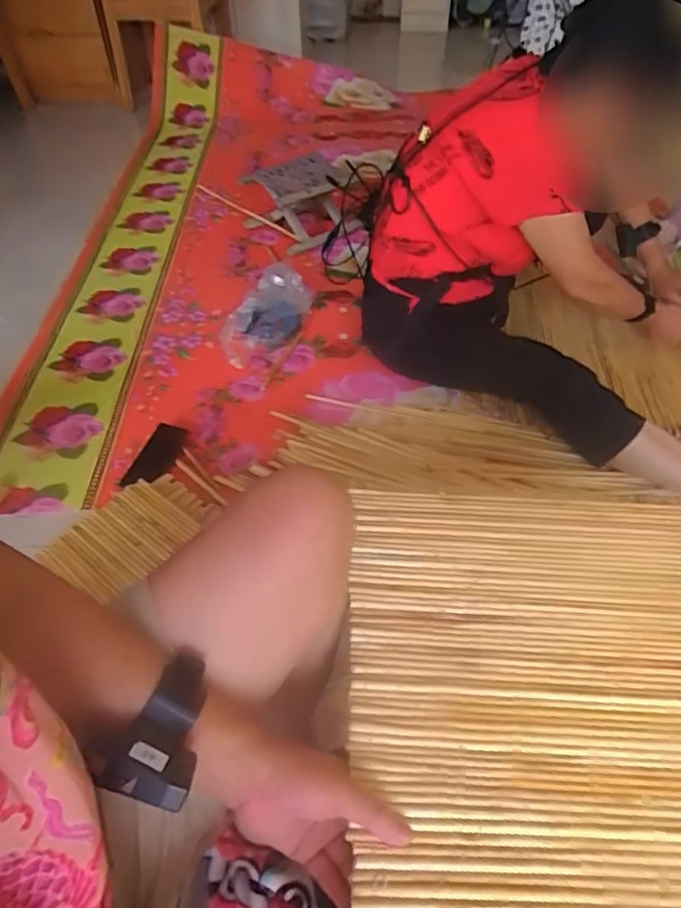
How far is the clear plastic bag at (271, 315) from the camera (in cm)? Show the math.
Opposite edges: (300, 275), (232, 364)
True size ≈ 26.3 cm
Size in the image = sqrt((300 - 232)^2 + (364 - 275)^2) = 112 px
Focal length ≈ 580 px
Distance from the camera = focal length * true size / size in the image = 580 * 26.3 / 112 = 136.2 cm
